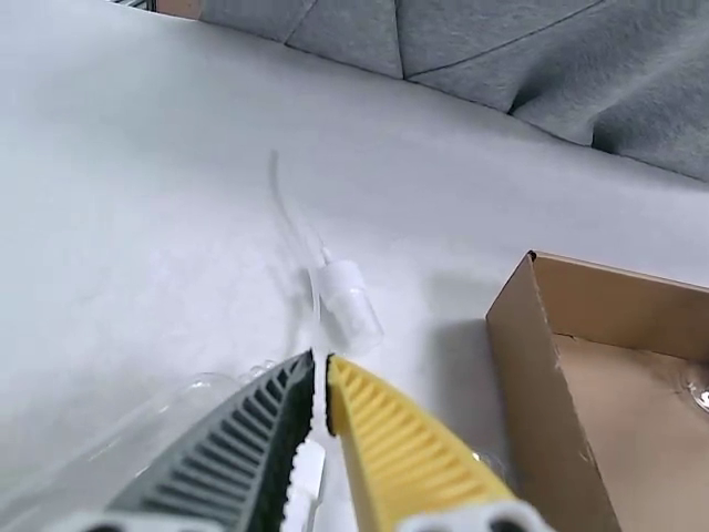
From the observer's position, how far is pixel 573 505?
180 mm

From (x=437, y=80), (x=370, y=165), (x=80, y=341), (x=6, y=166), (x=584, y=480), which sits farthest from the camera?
(x=437, y=80)

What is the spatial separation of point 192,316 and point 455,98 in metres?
0.337

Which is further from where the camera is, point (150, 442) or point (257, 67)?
point (257, 67)

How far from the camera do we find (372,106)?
1.382 feet

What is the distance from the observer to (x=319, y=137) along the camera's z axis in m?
0.372

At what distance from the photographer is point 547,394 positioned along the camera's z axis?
8.19 inches

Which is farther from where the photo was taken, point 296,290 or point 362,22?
point 362,22

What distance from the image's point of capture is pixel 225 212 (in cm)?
29.3

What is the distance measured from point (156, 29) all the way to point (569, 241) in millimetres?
382

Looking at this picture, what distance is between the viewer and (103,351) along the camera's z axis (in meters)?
0.216

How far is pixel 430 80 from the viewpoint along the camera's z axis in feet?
1.469

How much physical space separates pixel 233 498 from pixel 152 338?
0.158 m

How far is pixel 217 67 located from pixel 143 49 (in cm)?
6.0

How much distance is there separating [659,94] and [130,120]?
15.11 inches

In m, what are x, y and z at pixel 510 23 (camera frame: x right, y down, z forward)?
(0.108, -0.171, 0.352)

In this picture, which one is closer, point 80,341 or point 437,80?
point 80,341

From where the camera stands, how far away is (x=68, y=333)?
0.218m

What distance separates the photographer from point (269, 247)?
11.06 inches

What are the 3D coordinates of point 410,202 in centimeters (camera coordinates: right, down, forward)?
(3.7, -4.5, 34.0)

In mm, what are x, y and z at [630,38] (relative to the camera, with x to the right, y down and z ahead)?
(185, -154, 336)

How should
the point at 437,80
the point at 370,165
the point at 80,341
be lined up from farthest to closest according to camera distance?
the point at 437,80 > the point at 370,165 > the point at 80,341

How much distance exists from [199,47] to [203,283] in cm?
26.9
